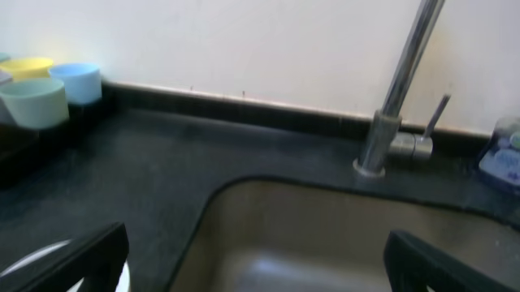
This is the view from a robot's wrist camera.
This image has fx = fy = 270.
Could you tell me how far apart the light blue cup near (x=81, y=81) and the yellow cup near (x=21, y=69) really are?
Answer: About 0.118m
